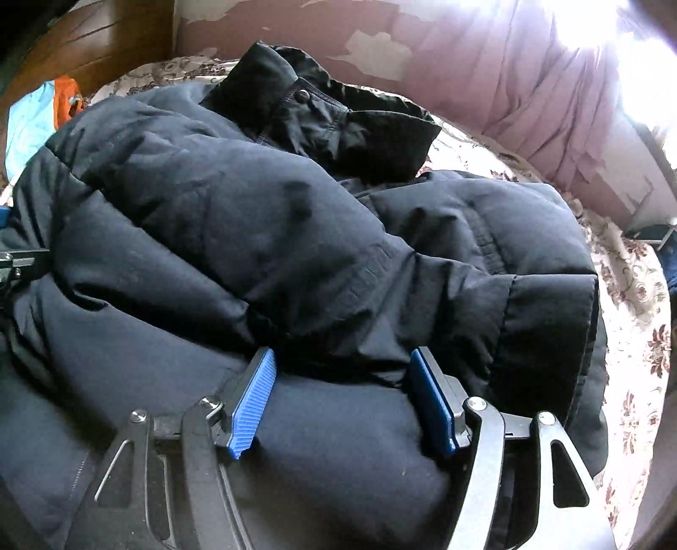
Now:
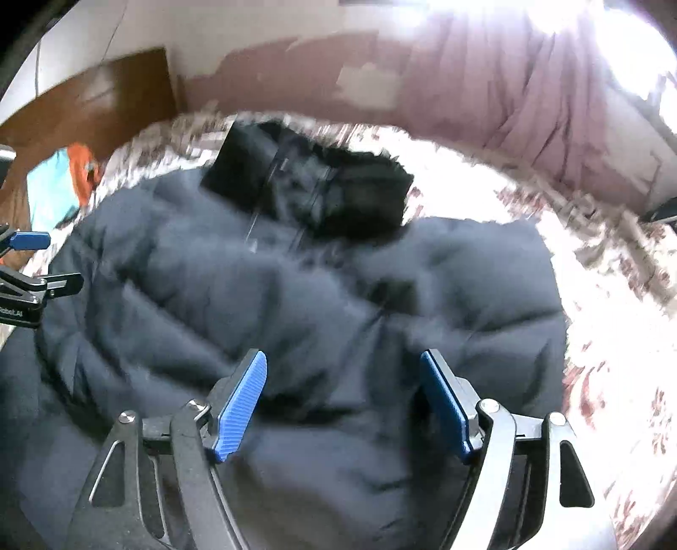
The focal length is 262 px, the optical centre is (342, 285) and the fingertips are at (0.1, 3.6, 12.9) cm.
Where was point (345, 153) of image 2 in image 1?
[368, 94]
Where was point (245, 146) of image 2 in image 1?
[263, 65]
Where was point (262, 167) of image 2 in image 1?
[278, 87]
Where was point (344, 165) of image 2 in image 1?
[367, 104]
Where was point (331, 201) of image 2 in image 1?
[350, 135]
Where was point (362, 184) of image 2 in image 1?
[389, 122]
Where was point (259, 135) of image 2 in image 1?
[279, 57]
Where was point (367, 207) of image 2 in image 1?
[392, 145]
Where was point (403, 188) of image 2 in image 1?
[429, 135]
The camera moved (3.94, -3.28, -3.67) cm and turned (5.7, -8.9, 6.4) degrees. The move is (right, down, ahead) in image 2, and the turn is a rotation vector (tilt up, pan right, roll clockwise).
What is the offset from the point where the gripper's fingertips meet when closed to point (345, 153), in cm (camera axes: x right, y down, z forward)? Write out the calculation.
Match in image 1: (368, 94)
Lens distortion: significant, but it mostly cancels in the depth
Corrected for the turn = (368, 94) rotated by (-5.7, 8.9, -6.4) degrees = (388, 124)
Parallax in x = 388 - 345 = 43 px
Pixels from centre = 388 - 342 = 46 px
Depth = (focal length * move right - pixels from centre * move ahead) / parallax = (262 * 3.94 - 46 * (-3.67)) / 43 = (1032.28 - (-168.82)) / 43 = 1201.1 / 43 = 27.9 cm
Right of the camera: about 0.3 cm
Down from the camera: about -15.5 cm
Offset = (right, down, depth) - fingertips = (0.3, -15.5, 27.9) - (0.1, 3.6, 12.9) = (0.2, -19.1, 15.0) cm
Is that point where the fingertips would close? no
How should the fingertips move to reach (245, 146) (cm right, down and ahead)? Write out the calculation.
Match in image 1: (263, 65)
Lens distortion: too large to triangulate
Depth by eye: about 25.2 cm
Right of the camera: about -11.1 cm
Down from the camera: about -15.9 cm
Offset = (right, down, depth) - fingertips = (-11.1, -15.9, 25.2) - (0.1, 3.6, 12.9) = (-11.2, -19.5, 12.3) cm
Is that point where the fingertips would close? no
